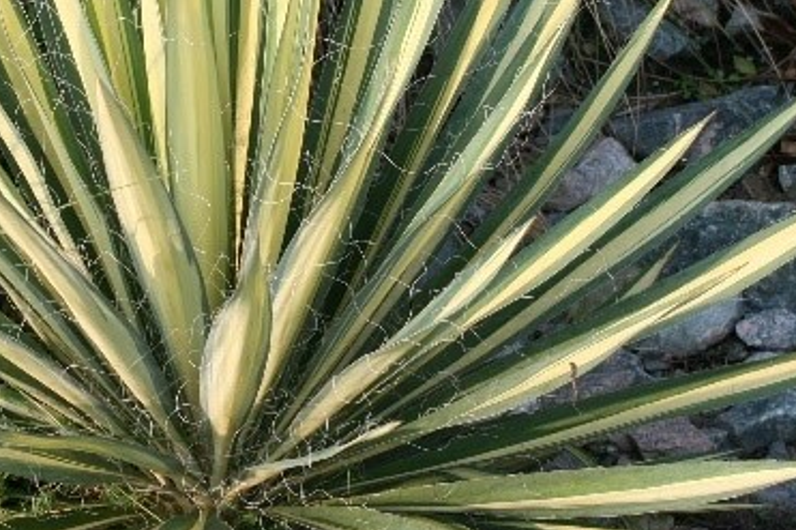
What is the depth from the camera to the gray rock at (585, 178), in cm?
401.2
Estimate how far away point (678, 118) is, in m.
4.16
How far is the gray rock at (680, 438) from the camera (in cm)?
360.2
